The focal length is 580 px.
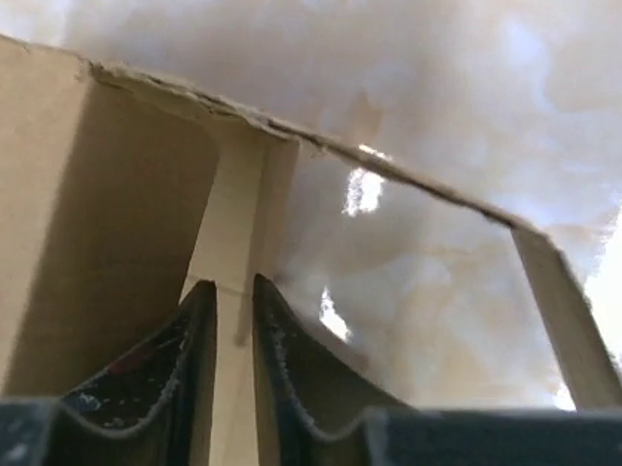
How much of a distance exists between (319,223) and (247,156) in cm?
3.4

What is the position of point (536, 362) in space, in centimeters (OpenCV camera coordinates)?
(6.8, 3.9, 18.5)

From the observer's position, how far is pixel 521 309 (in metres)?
0.18

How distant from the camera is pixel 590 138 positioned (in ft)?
0.57

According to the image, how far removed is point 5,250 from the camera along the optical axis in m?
0.09

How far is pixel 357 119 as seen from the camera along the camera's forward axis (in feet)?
0.62

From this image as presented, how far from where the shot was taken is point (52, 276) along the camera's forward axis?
0.09m

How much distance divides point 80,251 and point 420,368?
13.0cm

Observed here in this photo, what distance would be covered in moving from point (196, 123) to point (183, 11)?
3.94 inches

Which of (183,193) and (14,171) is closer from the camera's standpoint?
(14,171)

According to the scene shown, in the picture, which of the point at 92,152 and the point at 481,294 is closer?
the point at 92,152

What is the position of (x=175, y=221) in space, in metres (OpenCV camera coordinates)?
(-0.029, -0.002, 0.121)

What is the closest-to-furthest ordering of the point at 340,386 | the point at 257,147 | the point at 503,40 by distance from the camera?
the point at 340,386, the point at 503,40, the point at 257,147

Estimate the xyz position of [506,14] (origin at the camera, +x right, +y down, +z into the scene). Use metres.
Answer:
(0.057, -0.064, 0.173)

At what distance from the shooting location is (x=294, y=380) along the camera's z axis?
0.283ft

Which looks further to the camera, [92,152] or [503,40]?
[503,40]

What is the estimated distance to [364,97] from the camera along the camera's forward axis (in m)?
0.19

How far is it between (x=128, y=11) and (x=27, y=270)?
14.6 cm

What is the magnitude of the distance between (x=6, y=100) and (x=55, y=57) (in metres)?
0.01

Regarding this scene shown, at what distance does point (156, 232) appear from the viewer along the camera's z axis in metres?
0.12

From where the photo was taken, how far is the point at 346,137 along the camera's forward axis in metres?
0.19

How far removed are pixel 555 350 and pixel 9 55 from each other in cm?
16.7

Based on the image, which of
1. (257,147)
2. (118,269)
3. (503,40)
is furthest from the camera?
(257,147)
